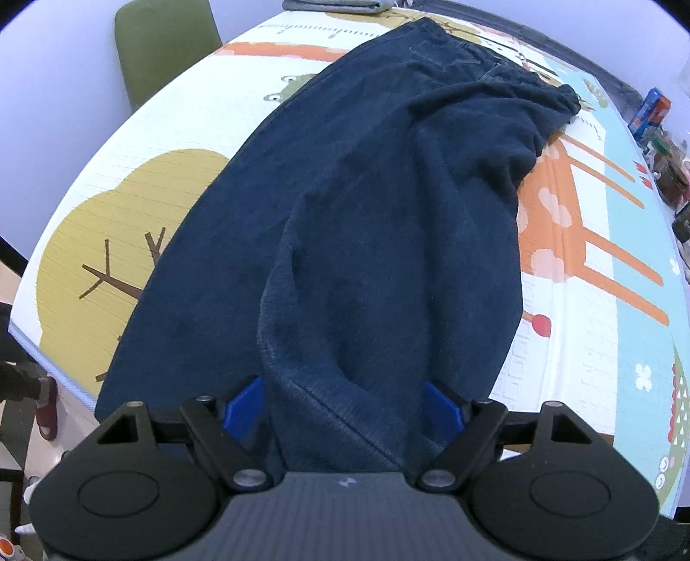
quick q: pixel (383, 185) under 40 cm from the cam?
yes

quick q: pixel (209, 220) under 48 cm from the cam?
yes

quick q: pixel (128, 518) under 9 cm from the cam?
yes

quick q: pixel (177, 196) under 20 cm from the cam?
no

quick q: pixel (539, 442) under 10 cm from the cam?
yes

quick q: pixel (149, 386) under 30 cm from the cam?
yes

